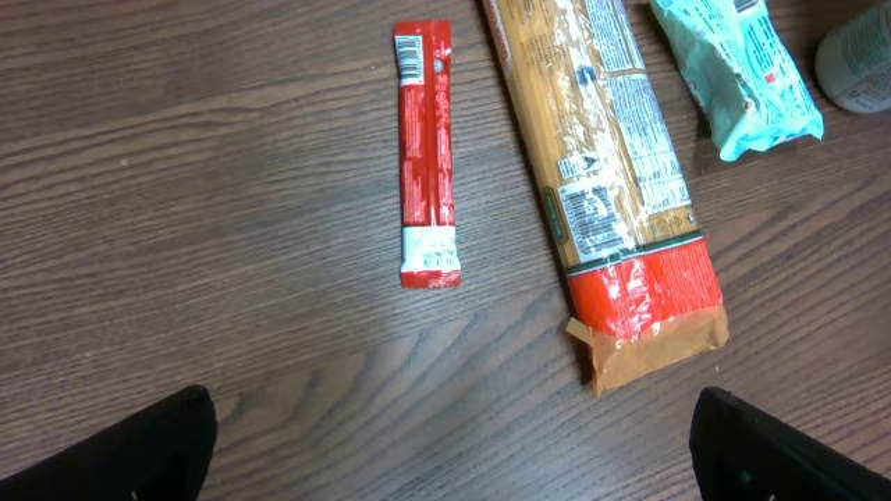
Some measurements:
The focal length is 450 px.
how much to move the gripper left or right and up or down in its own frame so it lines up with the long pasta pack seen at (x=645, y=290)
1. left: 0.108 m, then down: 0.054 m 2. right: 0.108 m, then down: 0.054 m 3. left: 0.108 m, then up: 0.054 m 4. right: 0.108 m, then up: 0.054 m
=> 2
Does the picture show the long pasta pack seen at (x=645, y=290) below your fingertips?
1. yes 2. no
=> 2
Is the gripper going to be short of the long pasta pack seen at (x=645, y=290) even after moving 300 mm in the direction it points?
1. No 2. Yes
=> 1
